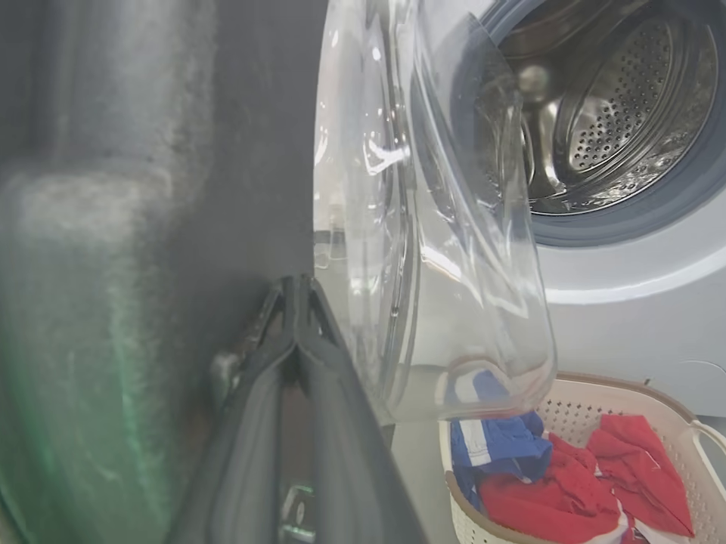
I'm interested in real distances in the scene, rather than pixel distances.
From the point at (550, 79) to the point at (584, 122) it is 4.5 inches.
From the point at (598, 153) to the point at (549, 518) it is 27.5 inches.
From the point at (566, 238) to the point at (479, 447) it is 11.7 inches.
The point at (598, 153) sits 32.1 inches from the camera.
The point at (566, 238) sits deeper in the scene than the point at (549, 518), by 3.7 inches.
